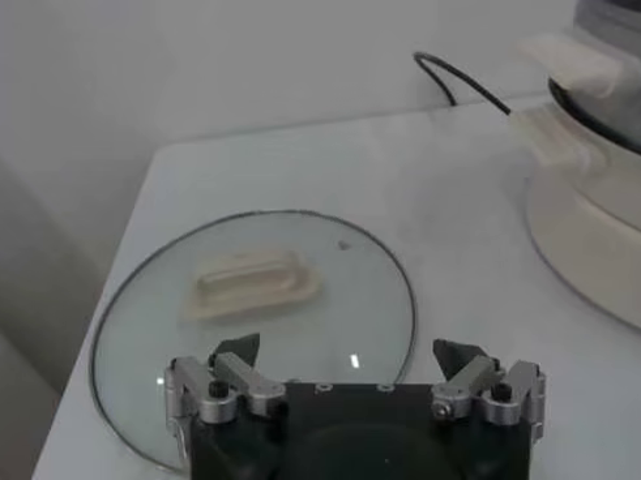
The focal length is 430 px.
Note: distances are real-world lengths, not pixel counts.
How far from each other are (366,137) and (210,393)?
504mm

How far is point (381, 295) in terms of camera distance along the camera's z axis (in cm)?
38.3

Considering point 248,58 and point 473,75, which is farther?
point 473,75

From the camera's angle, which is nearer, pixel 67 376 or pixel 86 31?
pixel 86 31

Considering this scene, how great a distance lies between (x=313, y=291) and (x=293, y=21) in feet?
1.25

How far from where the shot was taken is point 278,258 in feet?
1.14

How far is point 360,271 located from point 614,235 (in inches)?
8.11

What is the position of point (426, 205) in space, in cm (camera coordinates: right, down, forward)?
(11.9, -3.9, 48.4)

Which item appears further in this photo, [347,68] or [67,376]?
[67,376]

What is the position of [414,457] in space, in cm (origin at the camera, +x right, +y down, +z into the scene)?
(2.8, 6.4, 12.5)

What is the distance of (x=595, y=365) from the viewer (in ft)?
1.06

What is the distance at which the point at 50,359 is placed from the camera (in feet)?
2.88

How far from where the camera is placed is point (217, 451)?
0.433 ft

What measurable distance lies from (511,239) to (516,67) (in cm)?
34.5

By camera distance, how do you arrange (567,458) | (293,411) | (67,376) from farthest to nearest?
(67,376)
(567,458)
(293,411)

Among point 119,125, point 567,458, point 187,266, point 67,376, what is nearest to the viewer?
point 567,458

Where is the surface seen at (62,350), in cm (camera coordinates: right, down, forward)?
(-52.3, 22.3, 86.6)

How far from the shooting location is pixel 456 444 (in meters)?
0.13

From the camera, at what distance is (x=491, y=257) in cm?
41.6

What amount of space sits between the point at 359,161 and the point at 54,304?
62.4 cm

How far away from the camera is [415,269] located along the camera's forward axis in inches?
16.25

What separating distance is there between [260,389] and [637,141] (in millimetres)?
289

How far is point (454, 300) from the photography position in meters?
0.38
